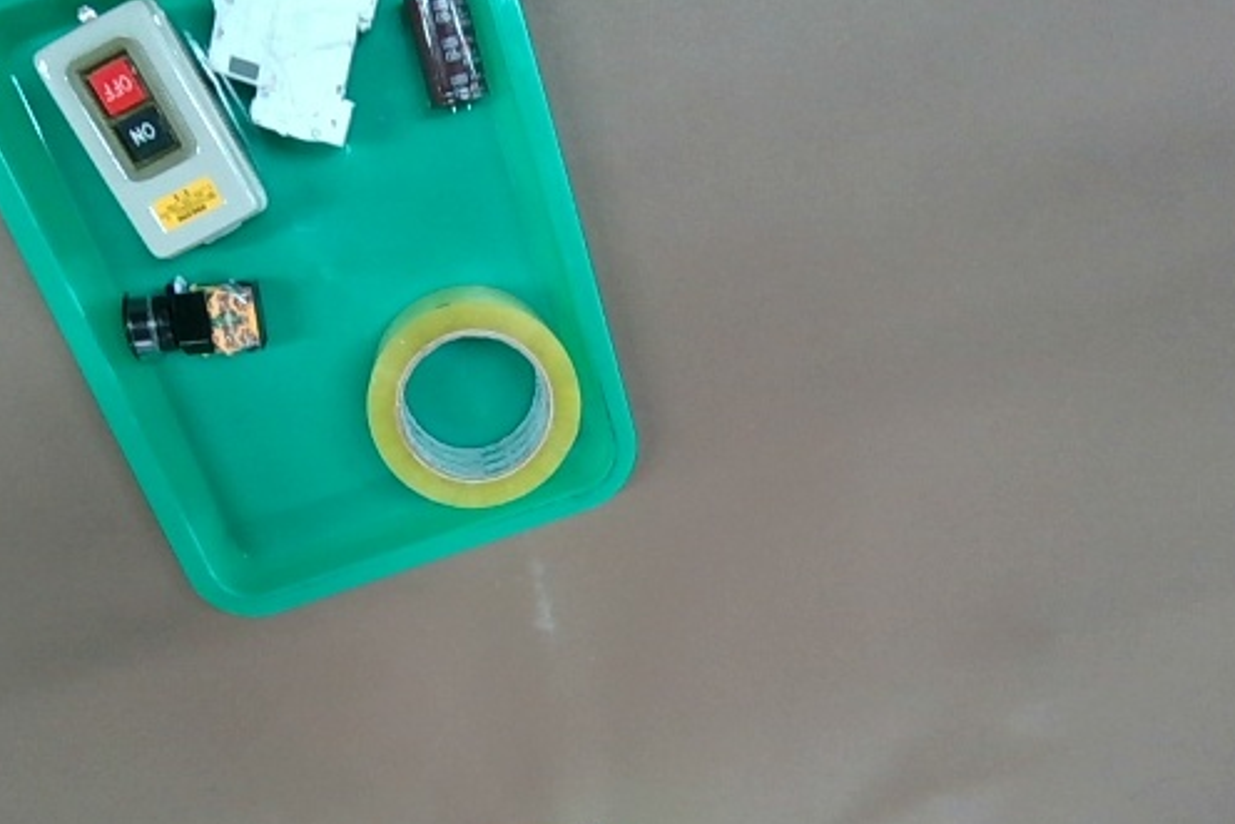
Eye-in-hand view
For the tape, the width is 10.9 cm.
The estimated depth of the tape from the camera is 52.2 cm.
